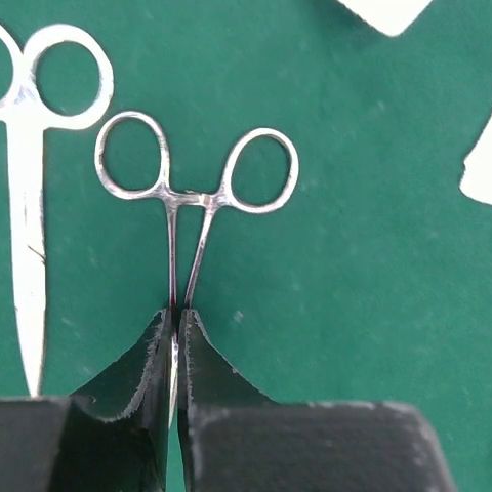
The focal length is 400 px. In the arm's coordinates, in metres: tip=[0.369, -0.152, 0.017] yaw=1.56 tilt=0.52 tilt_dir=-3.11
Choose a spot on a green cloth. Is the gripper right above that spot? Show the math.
Green cloth: at (375, 289)
Going straight down, the gripper lands at: (179, 314)
Error right in the image ≈ 0.072 m
Error up in the image ≈ 0.010 m
Image right, in the arm's axes = (cos(yaw), sin(yaw)) = (cos(1.56), sin(1.56)) = (0.011, 1.000)
Image up, in the arm's axes = (-sin(yaw), cos(yaw)) = (-1.000, 0.011)
Move = error right × image right + error up × image up = 0.072 × (0.011, 1.000) + 0.010 × (-1.000, 0.011) = (-0.009, 0.072) m
Target = tip + move = (0.369, -0.152) + (-0.009, 0.072) = (0.360, -0.080) m
Distance to move = √((-0.009)² + 0.072²) = 0.073 m
Lined up (within 0.02 m)? 0.073 ≥ 0.02, so no
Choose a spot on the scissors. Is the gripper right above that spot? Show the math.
Scissors: at (27, 117)
Going straight down, the gripper lands at: (179, 314)
Error right in the image ≈ -0.047 m
Error up in the image ≈ 0.069 m
Image right, in the arm's axes = (cos(yaw), sin(yaw)) = (cos(1.56), sin(1.56)) = (0.011, 1.000)
Image up, in the arm's axes = (-sin(yaw), cos(yaw)) = (-1.000, 0.011)
Move = error right × image right + error up × image up = -0.047 × (0.011, 1.000) + 0.069 × (-1.000, 0.011) = (-0.070, -0.046) m
Target = tip + move = (0.369, -0.152) + (-0.070, -0.046) = (0.299, -0.198) m
Distance to move = √((-0.070)² + (-0.046)²) = 0.084 m
Lined up (within 0.02 m)? 0.084 ≥ 0.02, so no
